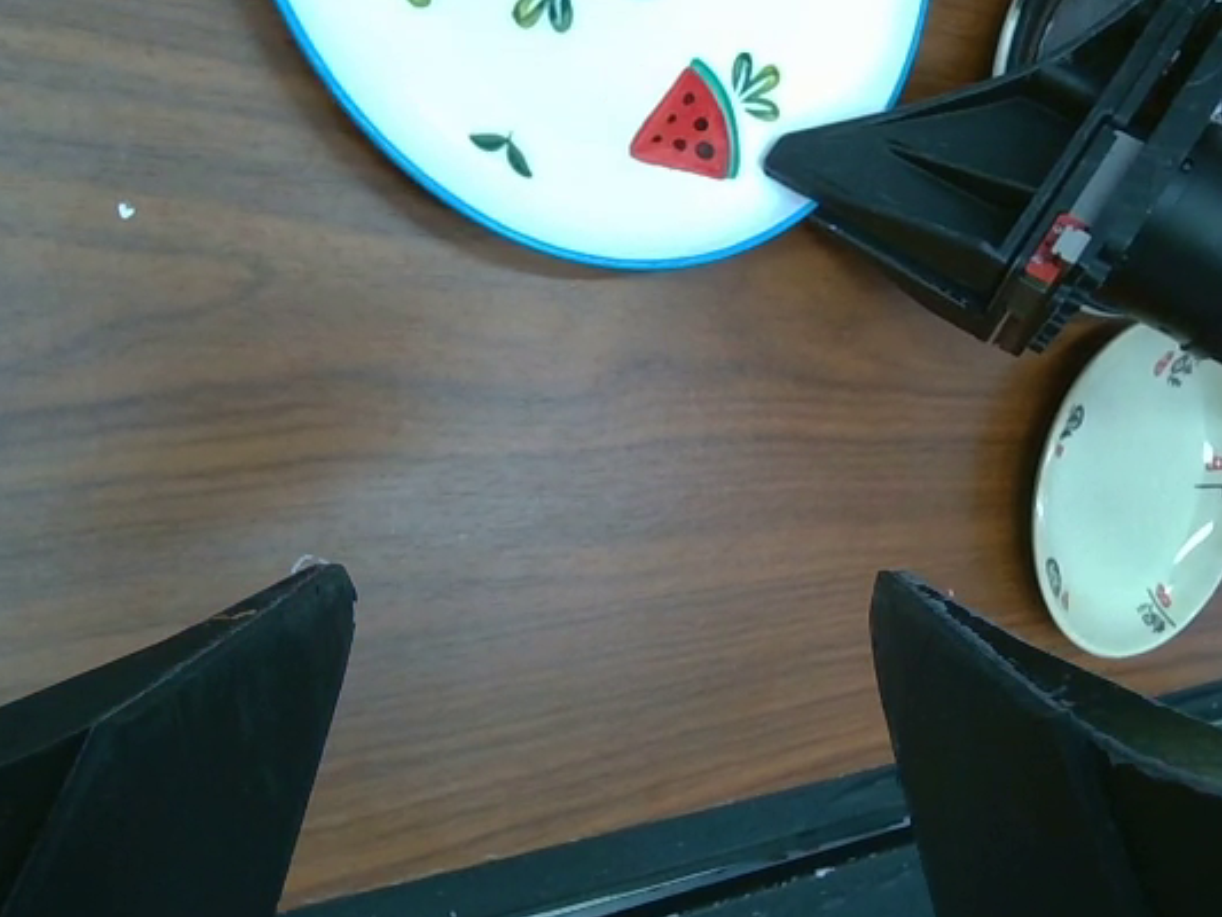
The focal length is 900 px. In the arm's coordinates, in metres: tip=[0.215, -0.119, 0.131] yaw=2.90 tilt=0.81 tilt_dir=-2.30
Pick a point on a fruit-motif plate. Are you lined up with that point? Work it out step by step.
Fruit-motif plate: pixel (581, 56)
Going straight down, the gripper lands at: (434, 470)
Error right in the image ~ 0.041 m
Error up in the image ~ 0.116 m
Image right, in the arm's axes = (cos(yaw), sin(yaw)) = (cos(2.90), sin(2.90)) = (-0.971, 0.239)
Image up, in the arm's axes = (-sin(yaw), cos(yaw)) = (-0.239, -0.971)
Move = error right * image right + error up * image up = 0.041 * (-0.971, 0.239) + 0.116 * (-0.239, -0.971) = (-0.068, -0.103) m
New position = tip + move = (0.215, -0.119) + (-0.068, -0.103) = (0.147, -0.222) m
Length of the move = sqrt((-0.068)**2 + (-0.103)**2) = 0.123 m
Lined up (within 0.02 m)? 0.123 >= 0.02, so no
